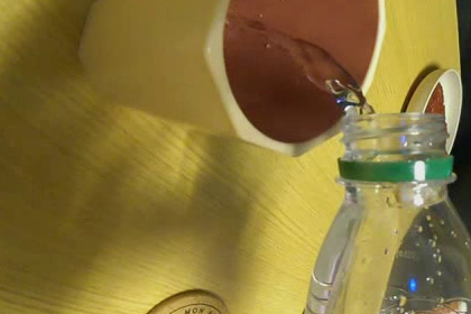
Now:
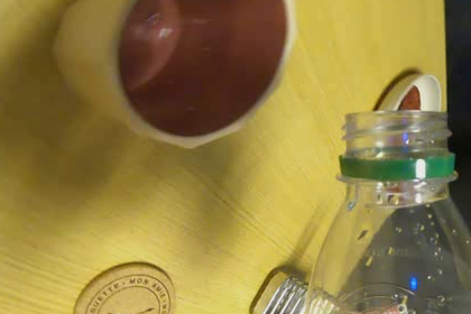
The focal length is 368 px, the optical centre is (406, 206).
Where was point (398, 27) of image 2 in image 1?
[418, 23]
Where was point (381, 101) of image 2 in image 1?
[410, 98]
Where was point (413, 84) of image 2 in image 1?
[438, 80]
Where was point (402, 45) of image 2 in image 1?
[422, 40]
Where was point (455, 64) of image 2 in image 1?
[465, 56]
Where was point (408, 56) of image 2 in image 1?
[429, 52]
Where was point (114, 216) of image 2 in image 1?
[163, 243]
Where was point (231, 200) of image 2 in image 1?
[279, 212]
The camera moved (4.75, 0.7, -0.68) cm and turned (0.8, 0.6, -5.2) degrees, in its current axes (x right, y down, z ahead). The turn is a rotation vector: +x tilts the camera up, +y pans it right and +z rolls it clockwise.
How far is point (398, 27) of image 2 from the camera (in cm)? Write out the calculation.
Match in image 1: (418, 23)
Lens distortion: too large to triangulate
Estimated depth: about 47.6 cm
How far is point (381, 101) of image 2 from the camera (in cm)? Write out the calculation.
Match in image 1: (410, 98)
Lens distortion: too large to triangulate
Estimated depth: about 52.2 cm
